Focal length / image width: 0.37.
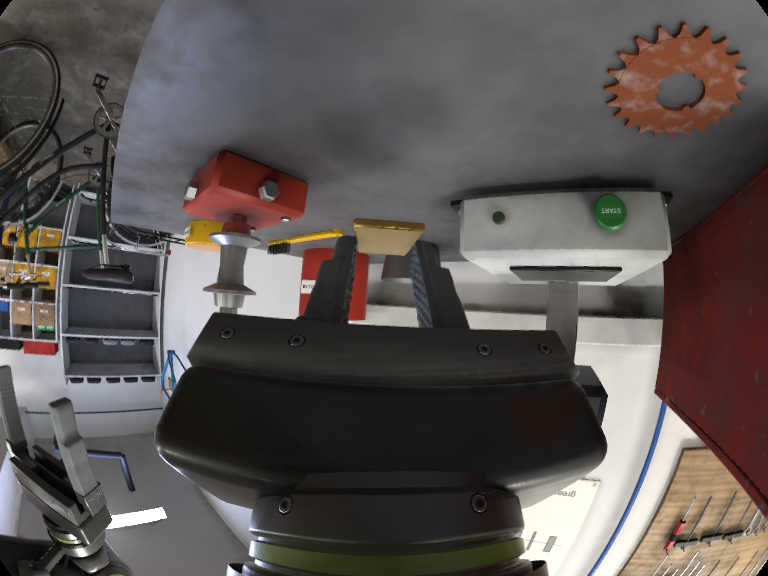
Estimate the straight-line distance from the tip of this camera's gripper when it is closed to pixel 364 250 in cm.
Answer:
2.3

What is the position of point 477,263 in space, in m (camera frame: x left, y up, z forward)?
(-0.095, 0.025, 0.278)

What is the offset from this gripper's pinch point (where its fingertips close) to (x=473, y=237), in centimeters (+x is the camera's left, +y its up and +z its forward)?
(-8.1, 2.6, 8.5)

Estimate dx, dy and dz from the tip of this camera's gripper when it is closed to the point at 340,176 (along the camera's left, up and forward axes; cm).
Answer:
(4.1, 8.5, 8.9)

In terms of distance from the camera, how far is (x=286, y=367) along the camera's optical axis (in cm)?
6.3

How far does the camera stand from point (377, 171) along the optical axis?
23.8 cm

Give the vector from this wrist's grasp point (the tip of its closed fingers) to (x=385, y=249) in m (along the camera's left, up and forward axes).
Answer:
(-0.001, 0.004, 0.011)

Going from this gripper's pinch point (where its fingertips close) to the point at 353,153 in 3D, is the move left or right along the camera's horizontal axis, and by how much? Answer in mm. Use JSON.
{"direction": "left", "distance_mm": 24}

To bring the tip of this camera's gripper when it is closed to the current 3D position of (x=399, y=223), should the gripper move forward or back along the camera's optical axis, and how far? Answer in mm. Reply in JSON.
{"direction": "back", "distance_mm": 40}

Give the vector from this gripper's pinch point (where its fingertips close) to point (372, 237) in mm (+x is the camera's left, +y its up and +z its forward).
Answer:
(6, 5, -21)

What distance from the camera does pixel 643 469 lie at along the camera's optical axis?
345mm

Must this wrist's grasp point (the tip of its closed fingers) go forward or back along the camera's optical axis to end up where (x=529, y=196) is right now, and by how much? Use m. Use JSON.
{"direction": "forward", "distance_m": 0.055}

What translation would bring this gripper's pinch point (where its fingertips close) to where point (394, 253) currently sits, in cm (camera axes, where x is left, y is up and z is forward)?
(-0.7, 0.3, 2.4)

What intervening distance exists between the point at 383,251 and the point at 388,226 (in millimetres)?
59

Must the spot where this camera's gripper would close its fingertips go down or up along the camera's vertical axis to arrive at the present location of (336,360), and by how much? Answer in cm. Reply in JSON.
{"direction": "down", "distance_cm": 3.8}

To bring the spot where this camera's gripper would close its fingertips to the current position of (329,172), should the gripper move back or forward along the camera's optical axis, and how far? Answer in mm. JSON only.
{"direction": "forward", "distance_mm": 80}

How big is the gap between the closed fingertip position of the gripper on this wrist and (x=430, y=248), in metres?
0.028

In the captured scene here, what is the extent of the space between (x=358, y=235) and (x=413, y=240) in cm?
2.8

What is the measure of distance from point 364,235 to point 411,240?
2.4 cm

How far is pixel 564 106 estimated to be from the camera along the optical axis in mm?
115
